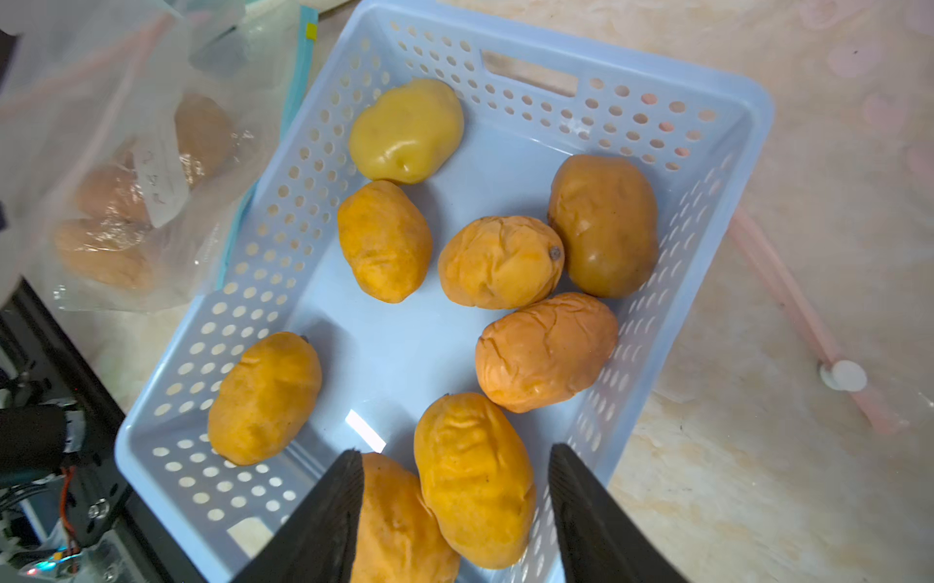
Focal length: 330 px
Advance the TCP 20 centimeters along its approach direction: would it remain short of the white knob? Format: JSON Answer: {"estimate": false}
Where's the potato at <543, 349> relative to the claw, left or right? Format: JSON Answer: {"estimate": "right"}
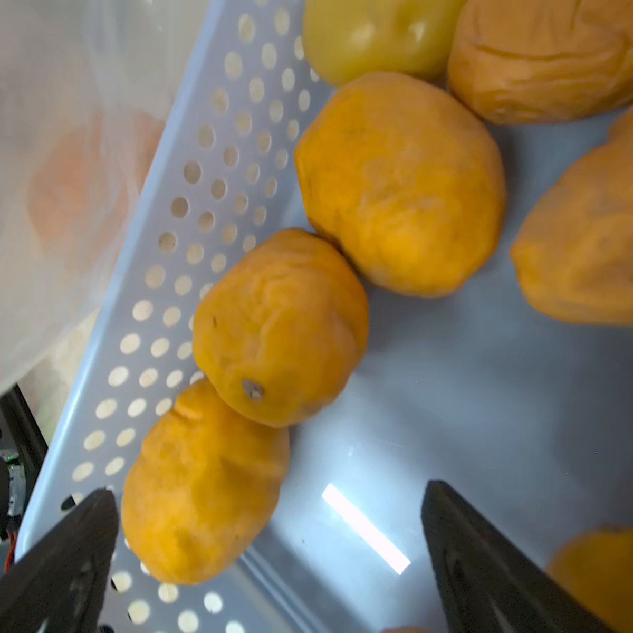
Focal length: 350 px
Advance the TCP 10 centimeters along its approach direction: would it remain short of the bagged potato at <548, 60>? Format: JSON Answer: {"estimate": false}
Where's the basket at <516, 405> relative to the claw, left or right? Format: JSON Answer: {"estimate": "right"}
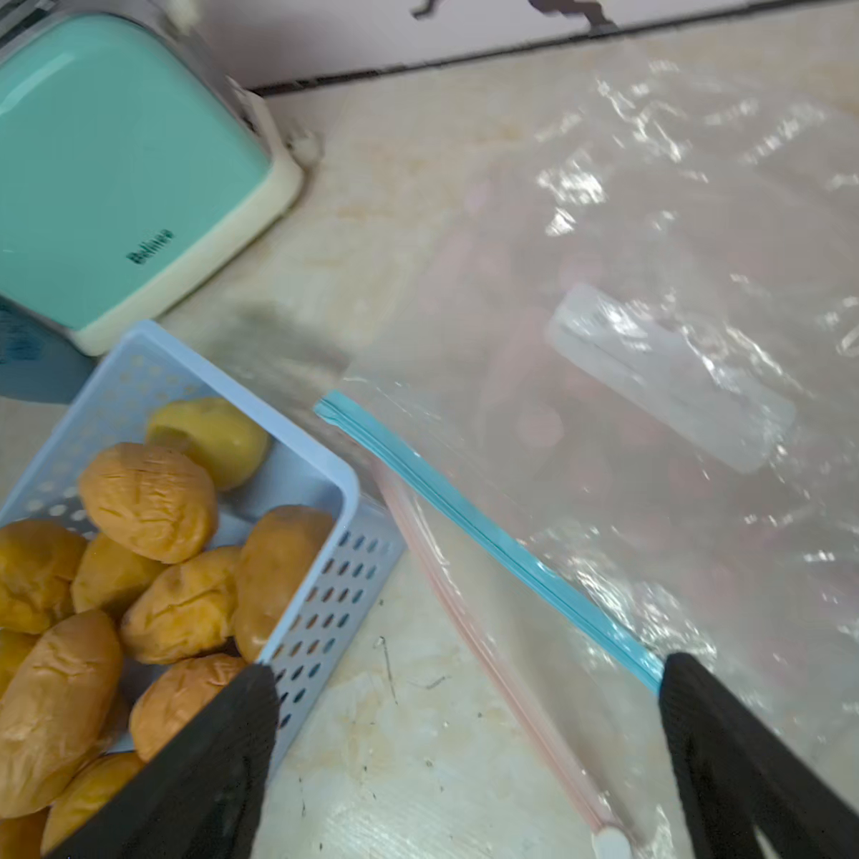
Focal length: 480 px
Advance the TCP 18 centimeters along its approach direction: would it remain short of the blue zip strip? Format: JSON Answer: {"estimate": false}
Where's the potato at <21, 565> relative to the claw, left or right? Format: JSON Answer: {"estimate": "left"}
